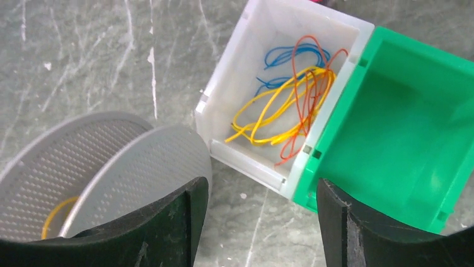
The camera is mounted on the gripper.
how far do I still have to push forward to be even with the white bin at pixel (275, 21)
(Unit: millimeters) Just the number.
221

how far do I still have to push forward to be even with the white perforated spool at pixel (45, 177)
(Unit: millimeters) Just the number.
28

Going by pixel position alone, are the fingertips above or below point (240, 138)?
below

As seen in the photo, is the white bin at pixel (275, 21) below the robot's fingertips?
no

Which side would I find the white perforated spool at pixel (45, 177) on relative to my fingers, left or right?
left

